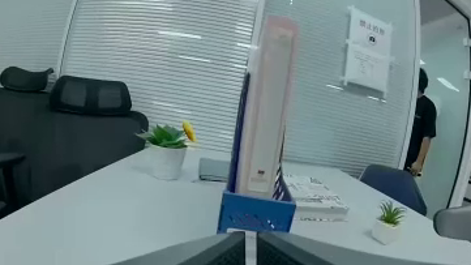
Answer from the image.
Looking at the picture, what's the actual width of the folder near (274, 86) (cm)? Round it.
4 cm
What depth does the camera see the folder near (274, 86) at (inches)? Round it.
8 in
